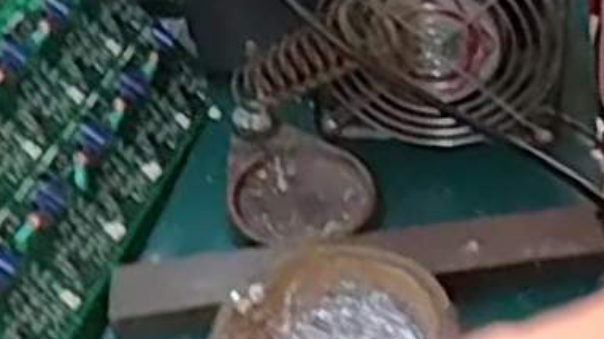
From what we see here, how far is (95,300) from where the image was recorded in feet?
1.520

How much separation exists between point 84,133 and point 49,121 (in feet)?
0.059

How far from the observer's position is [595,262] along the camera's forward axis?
45.9cm

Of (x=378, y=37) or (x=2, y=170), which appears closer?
(x=2, y=170)

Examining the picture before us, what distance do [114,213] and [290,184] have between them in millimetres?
84

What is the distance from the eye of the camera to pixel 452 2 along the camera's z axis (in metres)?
0.485

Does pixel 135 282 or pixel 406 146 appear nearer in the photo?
pixel 135 282

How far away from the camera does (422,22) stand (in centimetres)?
49.4

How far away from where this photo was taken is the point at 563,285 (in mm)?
459

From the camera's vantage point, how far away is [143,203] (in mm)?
510

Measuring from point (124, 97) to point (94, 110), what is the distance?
2.1 cm

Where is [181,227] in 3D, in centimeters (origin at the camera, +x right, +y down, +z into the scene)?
(-5.6, 2.7, 51.5)

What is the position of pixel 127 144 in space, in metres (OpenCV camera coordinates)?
(-0.082, -0.012, 0.518)

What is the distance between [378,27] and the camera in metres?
0.496

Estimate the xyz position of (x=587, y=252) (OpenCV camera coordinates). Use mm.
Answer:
(119, 35, 457)

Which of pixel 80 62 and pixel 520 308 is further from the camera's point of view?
pixel 80 62

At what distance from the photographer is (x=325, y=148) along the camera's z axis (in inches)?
20.83

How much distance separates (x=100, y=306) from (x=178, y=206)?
0.077 m

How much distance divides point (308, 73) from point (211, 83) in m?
0.103

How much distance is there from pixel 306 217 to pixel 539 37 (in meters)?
0.134

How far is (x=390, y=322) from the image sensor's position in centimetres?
44.1
